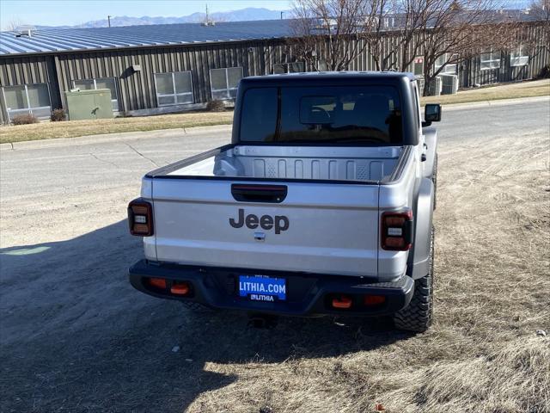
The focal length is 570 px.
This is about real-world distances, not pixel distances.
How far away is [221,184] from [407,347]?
1.95 metres

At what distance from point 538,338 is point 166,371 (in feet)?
9.34

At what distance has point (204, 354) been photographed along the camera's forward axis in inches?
178

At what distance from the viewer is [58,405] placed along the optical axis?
391 centimetres

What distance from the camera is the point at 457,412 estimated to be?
11.8ft

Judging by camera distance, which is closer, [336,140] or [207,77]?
[336,140]

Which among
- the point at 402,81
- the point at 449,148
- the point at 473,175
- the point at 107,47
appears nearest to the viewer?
the point at 402,81

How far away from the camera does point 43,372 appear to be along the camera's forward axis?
434 cm

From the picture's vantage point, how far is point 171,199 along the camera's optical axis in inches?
158

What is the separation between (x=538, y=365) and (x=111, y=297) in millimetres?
3819

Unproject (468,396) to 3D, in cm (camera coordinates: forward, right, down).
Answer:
(376, 127, 124)

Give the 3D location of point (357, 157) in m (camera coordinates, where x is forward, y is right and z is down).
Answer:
(5.21, 0.75, -0.45)

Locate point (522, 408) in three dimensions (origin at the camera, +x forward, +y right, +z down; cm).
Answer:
(360, 156, 127)

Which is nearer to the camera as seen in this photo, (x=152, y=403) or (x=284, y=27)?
(x=152, y=403)

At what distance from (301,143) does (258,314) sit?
180cm

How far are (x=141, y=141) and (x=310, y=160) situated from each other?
11.5 meters

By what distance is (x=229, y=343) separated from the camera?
4.70 meters

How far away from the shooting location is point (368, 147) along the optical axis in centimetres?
518

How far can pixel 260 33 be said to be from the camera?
107 ft

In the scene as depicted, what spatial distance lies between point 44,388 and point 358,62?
95.6 feet

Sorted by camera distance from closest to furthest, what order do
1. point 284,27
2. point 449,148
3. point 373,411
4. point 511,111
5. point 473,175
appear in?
point 373,411
point 473,175
point 449,148
point 511,111
point 284,27

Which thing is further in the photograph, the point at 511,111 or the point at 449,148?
the point at 511,111

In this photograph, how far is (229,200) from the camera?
12.8 ft
